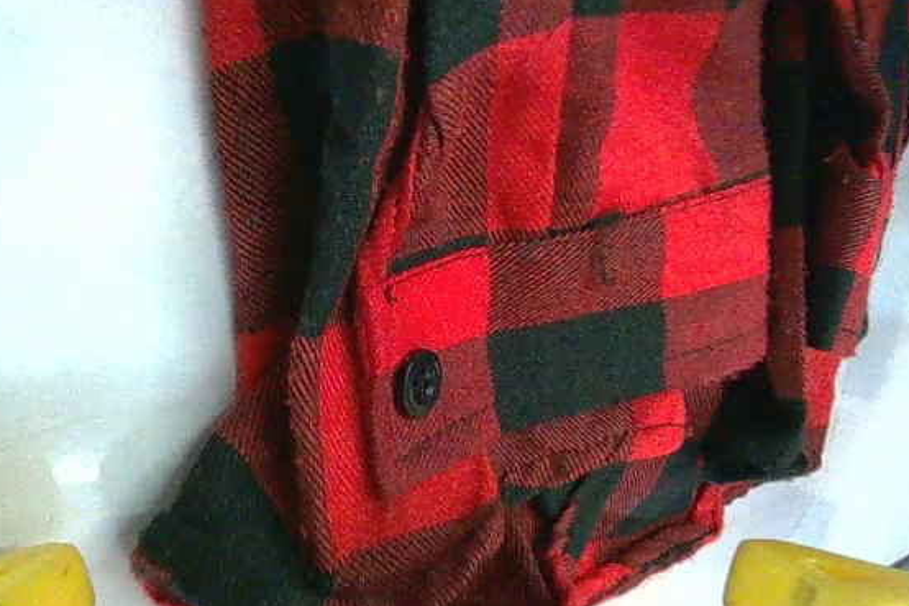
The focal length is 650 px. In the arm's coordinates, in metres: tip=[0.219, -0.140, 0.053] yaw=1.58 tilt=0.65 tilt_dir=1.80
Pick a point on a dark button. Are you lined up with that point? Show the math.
Dark button: at (419, 378)
Going straight down, the gripper lands at: (354, 529)
Gap right in the picture ≈ 0.015 m
Gap up in the picture ≈ 0.022 m
Picture right, in the arm's axes = (cos(yaw), sin(yaw)) = (cos(1.58), sin(1.58)) = (-0.009, 1.000)
Picture up, in the arm's axes = (-sin(yaw), cos(yaw)) = (-1.000, -0.009)
Move = gap right * picture right + gap up * picture up = 0.015 * (-0.009, 1.000) + 0.022 * (-1.000, -0.009) = (-0.022, 0.015) m
Target = tip + move = (0.219, -0.140) + (-0.022, 0.015) = (0.197, -0.125) m
Distance to move = sqrt((-0.022)^2 + 0.015^2) = 0.027 m
Lined up (within 0.02 m)? 0.027 >= 0.02, so no
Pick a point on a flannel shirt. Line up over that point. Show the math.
Flannel shirt: at (557, 192)
Going straight down, the gripper lands at: (354, 529)
Gap right in the picture ≈ 0.046 m
Gap up in the picture ≈ 0.050 m
Picture right, in the arm's axes = (cos(yaw), sin(yaw)) = (cos(1.58), sin(1.58)) = (-0.009, 1.000)
Picture up, in the arm's axes = (-sin(yaw), cos(yaw)) = (-1.000, -0.009)
Move = gap right * picture right + gap up * picture up = 0.046 * (-0.009, 1.000) + 0.050 * (-1.000, -0.009) = (-0.050, 0.046) m
Target = tip + move = (0.219, -0.140) + (-0.050, 0.046) = (0.169, -0.094) m
Distance to move = sqrt((-0.050)^2 + 0.046^2) = 0.068 m
Lined up before the move (within 0.02 m)? 0.068 >= 0.02, so no
